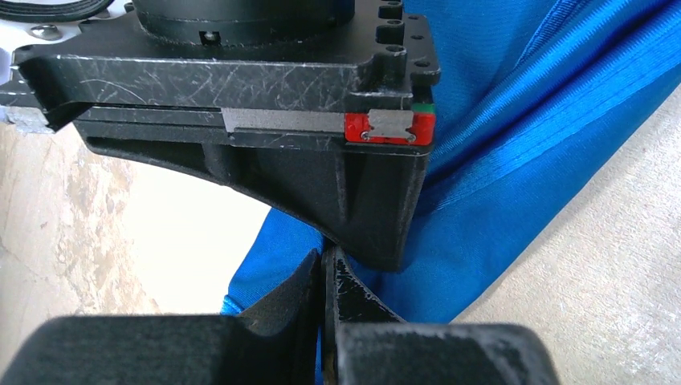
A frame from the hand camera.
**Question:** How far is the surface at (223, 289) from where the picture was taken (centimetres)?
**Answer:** 21.6 cm

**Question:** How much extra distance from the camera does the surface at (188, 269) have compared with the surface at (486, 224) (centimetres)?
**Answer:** 8.9 cm

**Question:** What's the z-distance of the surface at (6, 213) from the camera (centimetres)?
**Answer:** 34.4 cm

